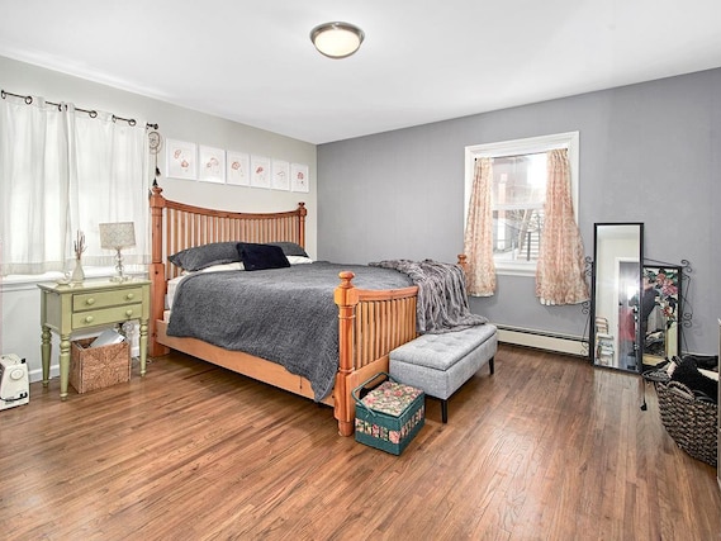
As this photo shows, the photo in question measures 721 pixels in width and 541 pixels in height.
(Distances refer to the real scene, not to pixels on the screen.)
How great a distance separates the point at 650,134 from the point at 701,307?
59.5 inches

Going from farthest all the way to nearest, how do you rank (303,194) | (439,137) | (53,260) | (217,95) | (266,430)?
1. (303,194)
2. (439,137)
3. (217,95)
4. (53,260)
5. (266,430)

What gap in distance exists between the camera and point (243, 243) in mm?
4119

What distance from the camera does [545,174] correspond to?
4054 mm

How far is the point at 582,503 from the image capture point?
1.74 metres

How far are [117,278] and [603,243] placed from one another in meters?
4.25

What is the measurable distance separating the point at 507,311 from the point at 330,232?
2647mm

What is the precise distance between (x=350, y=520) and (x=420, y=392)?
901 mm

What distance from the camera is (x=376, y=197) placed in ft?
16.9

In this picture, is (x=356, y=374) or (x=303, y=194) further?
(x=303, y=194)

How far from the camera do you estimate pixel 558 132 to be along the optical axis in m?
3.87

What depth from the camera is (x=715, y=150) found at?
3.20 m

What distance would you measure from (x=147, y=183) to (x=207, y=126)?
986 millimetres

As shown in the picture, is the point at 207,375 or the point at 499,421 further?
the point at 207,375

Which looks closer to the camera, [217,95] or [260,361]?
[260,361]

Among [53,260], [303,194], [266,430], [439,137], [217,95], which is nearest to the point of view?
[266,430]

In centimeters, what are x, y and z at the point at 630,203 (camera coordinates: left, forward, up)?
(-241, 356, 60)

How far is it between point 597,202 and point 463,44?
200 centimetres

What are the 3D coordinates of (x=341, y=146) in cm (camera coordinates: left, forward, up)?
(27, 547, 173)

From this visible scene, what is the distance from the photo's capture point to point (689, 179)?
330 cm

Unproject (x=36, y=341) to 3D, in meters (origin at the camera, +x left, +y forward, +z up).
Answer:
(2.61, 3.10, -0.57)

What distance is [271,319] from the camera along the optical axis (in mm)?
2683

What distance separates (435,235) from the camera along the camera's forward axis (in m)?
4.71
